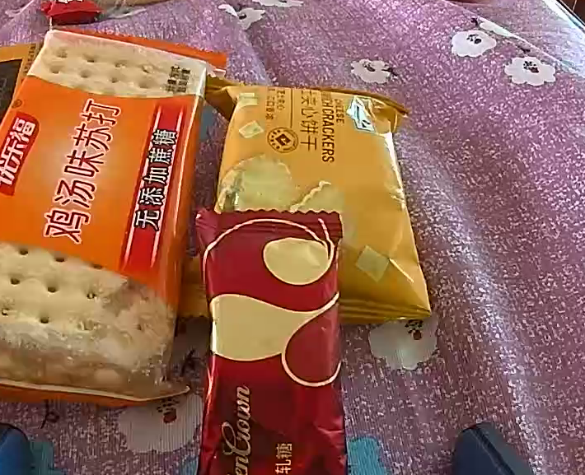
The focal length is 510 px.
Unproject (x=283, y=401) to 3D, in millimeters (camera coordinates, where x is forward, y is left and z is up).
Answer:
(97, 2, -32)

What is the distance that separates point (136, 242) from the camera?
116 millimetres

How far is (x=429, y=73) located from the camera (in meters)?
0.207

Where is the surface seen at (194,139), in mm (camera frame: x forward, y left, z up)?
(139, 27, 28)

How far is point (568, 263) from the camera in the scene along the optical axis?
141 mm

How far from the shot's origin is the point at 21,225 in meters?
0.108

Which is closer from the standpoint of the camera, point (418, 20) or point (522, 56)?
point (522, 56)

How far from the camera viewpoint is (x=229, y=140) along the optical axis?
134 mm

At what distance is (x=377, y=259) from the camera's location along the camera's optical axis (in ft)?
0.404

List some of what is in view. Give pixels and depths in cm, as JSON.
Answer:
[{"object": "red nougat bar", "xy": [274, 401], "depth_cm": 9.7}, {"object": "orange cracker pack", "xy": [69, 220], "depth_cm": 11.3}]

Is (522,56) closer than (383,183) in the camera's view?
No

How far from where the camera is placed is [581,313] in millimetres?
131

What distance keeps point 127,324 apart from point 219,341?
0.022 m

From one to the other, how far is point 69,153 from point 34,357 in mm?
54

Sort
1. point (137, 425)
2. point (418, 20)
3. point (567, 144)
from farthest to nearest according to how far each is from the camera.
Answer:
point (418, 20) > point (567, 144) > point (137, 425)

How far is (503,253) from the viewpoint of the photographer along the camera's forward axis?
5.77 inches

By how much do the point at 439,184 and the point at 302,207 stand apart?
0.207 feet

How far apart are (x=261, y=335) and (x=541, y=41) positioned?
0.224m
